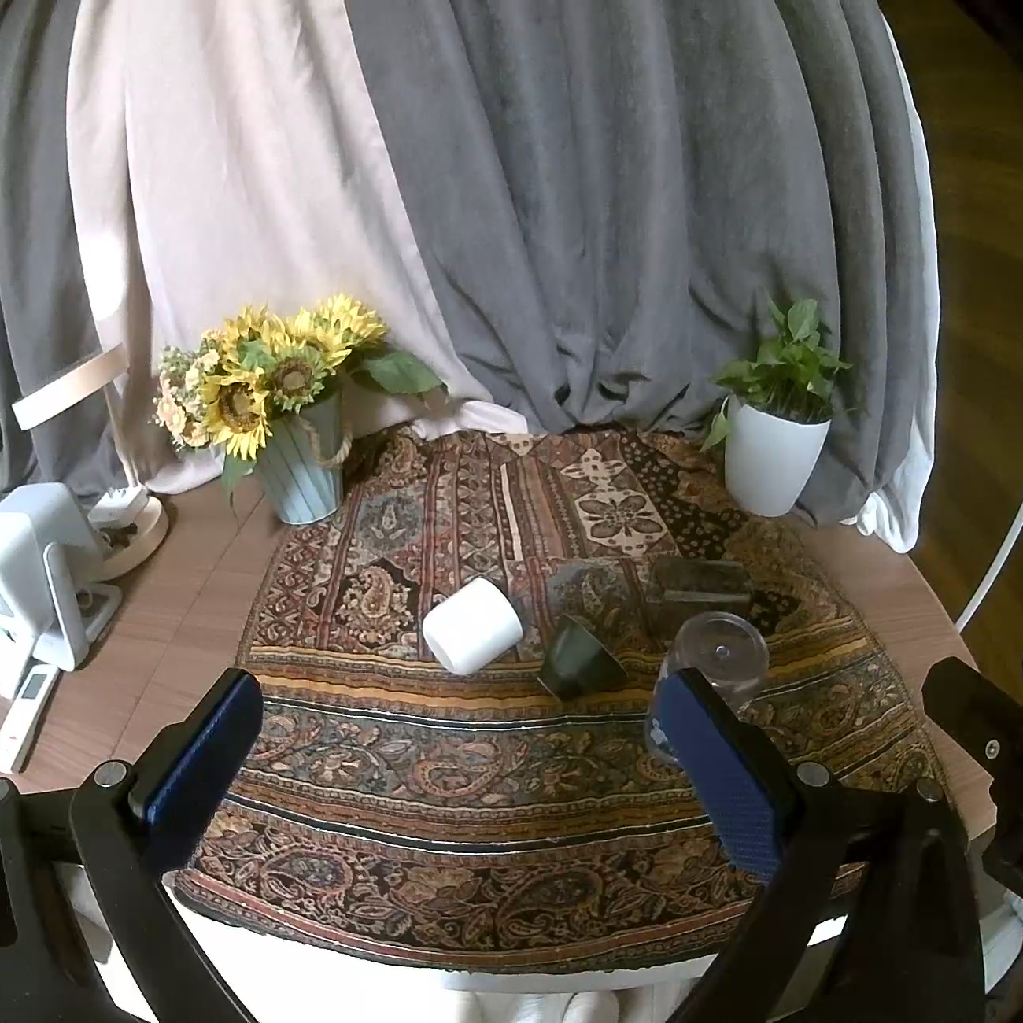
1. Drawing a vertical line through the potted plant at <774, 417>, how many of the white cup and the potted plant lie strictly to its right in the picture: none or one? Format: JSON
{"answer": "none"}
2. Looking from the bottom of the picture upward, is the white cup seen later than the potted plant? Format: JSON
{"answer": "no"}
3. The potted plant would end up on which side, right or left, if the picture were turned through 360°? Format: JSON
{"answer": "right"}
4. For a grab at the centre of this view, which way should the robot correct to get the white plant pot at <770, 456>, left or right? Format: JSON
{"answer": "right"}
